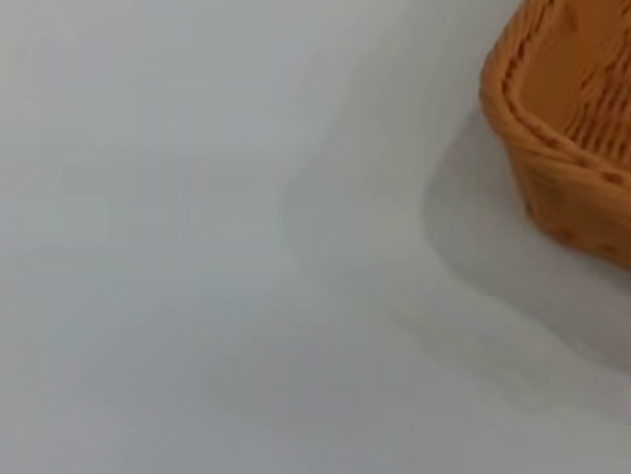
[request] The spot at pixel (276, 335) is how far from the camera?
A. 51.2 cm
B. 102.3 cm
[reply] A
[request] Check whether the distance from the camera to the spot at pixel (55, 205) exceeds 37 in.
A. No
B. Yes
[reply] A
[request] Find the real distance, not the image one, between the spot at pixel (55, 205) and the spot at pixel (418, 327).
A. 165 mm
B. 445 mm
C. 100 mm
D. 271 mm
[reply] A
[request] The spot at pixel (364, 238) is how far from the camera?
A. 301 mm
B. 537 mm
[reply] B
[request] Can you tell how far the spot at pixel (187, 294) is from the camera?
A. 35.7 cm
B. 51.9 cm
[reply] B
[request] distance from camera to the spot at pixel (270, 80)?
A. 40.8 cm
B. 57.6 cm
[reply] B
